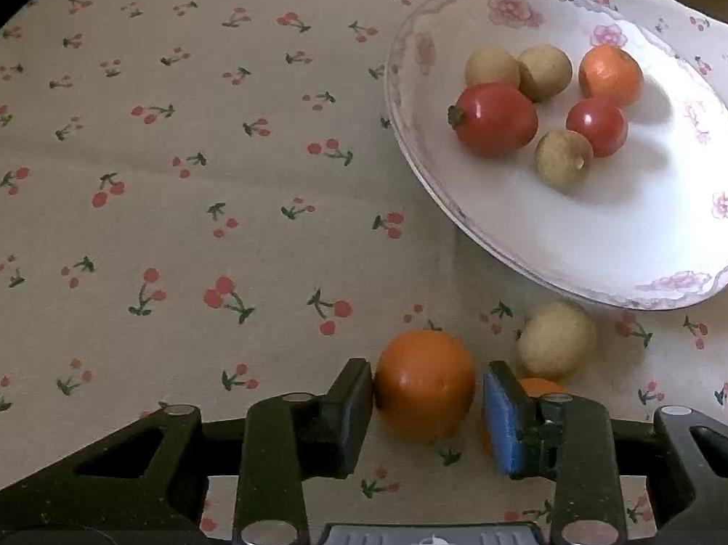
Q: After a 90-degree clockwise rotation of the image, is the pale tan round fruit at [557, 342] positioned above or below the round orange citrus fruit at [424, 379]?
A: below
Q: Would lifting the white flowered plate at [658, 228] straight up in the picture leave it on the left side of the image?
A: no
Q: Would sliding the pale tan round fruit at [557, 342] rightward in the image start closing the horizontal gap to the round orange citrus fruit at [424, 379]?
A: no
Q: Cropping in from just one edge, from which edge, bottom or top, would the pale tan round fruit at [557, 342] survive longer than the red fruit at [492, 120]?
A: top
